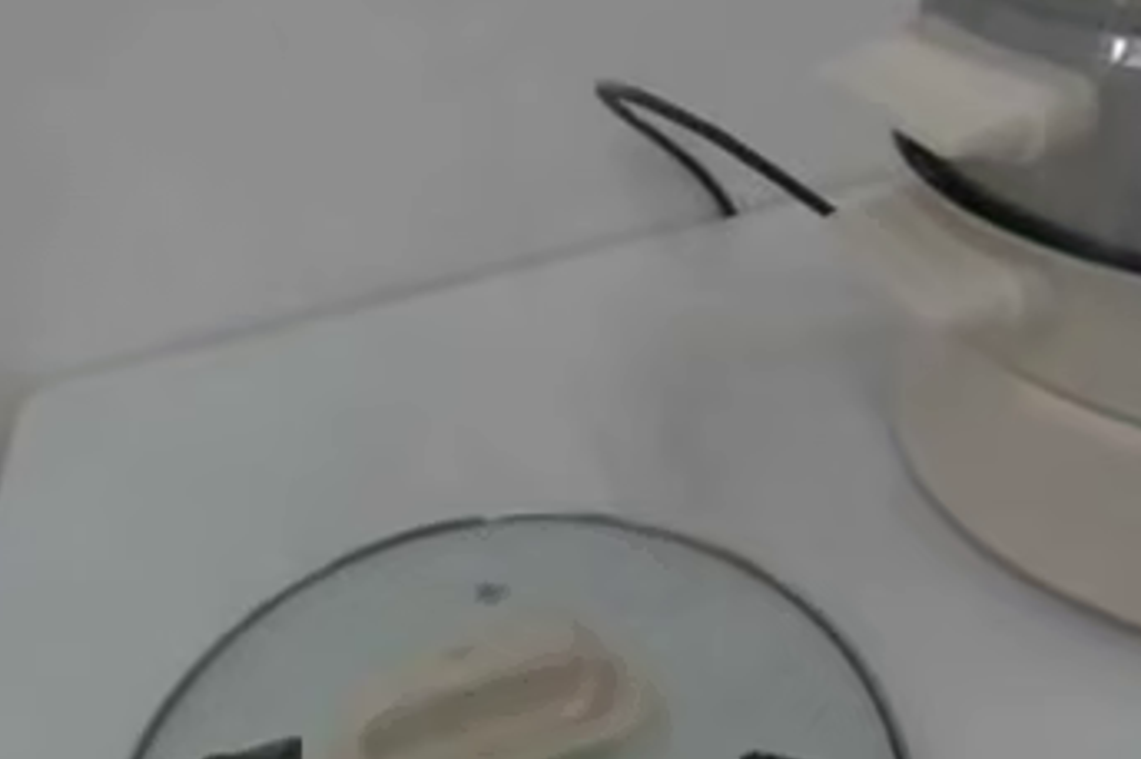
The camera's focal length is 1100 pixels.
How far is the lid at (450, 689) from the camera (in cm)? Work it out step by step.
Real size ~ 27.1 cm
Edge pixels: (177, 689), (877, 689)
Size in pixels = 877 - 177 = 700 px
Distance from the camera = focal length * real size / size in pixels = 1100 * 27.1 / 700 = 42.6 cm
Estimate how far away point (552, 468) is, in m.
0.521
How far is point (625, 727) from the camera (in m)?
0.365
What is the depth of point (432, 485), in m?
0.528
